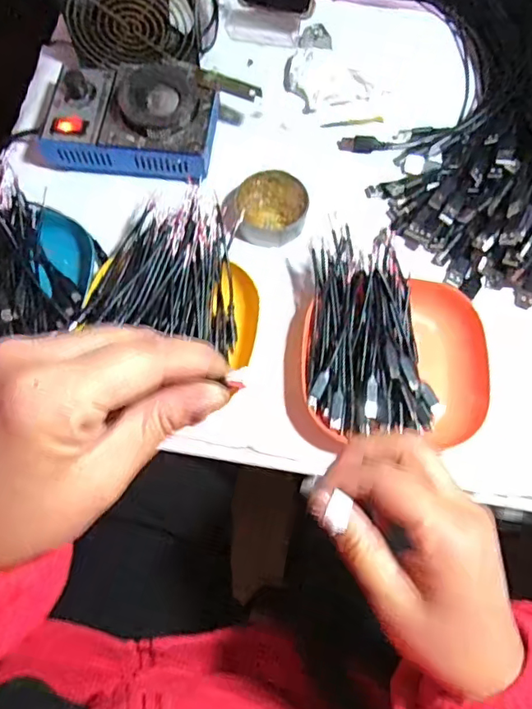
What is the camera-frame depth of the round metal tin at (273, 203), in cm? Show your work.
Opposite edges: (273, 169), (273, 246)
Physical size across the view: about 6.8 cm
Size in pixels = 246 - 169 = 77 px
Focal length: about 550 px
Distance from the camera = focal length * physical size / size in pixels = 550 * 6.8 / 77 = 48.6 cm
